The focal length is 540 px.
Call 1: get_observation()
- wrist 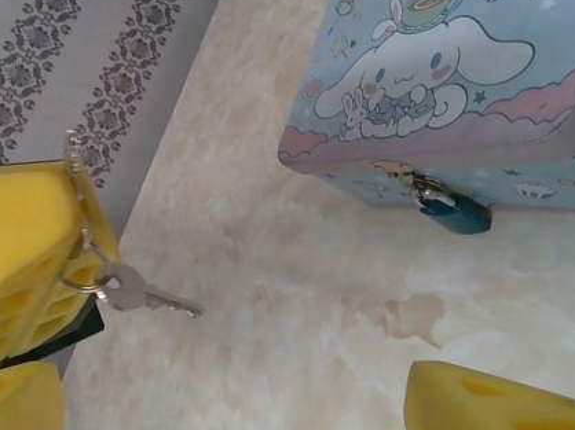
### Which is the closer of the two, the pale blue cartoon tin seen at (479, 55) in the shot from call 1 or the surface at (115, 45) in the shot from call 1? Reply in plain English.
The pale blue cartoon tin seen at (479, 55) in the shot from call 1 is closest.

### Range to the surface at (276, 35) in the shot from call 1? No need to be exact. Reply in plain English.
About 23 inches from the camera.

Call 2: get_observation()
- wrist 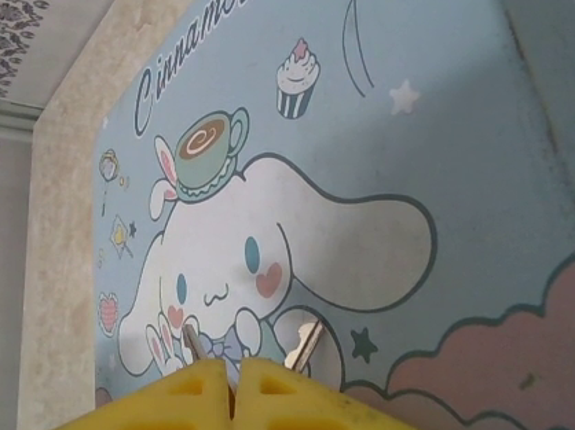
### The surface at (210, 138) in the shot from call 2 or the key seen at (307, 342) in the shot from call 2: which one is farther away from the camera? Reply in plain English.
The surface at (210, 138) in the shot from call 2.

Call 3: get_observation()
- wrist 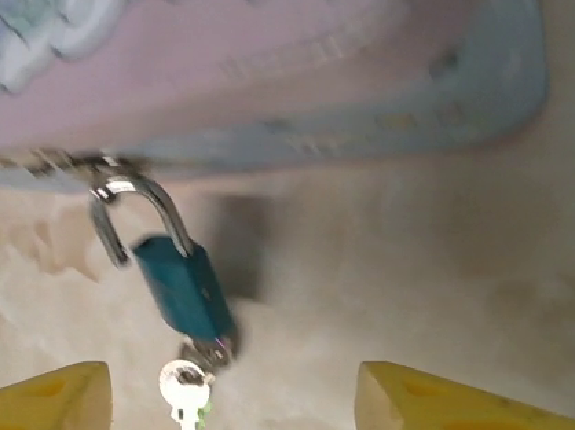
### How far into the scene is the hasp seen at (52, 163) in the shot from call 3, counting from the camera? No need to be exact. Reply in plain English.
Roughly 4 inches.

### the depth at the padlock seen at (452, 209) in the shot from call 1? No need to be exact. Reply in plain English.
Roughly 11 inches.

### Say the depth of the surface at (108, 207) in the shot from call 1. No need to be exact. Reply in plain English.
Maybe 30 inches.

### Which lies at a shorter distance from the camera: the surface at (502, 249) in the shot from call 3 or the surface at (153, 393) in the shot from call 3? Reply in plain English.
The surface at (502, 249) in the shot from call 3 is closer to the camera.

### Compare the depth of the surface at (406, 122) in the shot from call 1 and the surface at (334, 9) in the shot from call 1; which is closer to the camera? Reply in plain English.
Pretty sure it's the surface at (406, 122) in the shot from call 1.

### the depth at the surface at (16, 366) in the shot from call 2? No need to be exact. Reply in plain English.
26 inches from the camera.

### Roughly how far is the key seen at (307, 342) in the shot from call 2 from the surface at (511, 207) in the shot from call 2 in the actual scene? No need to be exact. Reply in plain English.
Close to 2 inches.

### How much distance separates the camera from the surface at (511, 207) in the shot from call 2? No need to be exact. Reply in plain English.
Roughly 3 inches.

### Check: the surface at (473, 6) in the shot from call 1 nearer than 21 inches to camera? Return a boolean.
True

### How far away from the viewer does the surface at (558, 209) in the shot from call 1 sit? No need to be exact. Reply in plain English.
Roughly 10 inches from the viewpoint.

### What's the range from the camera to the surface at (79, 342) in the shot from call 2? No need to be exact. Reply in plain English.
About 17 inches.

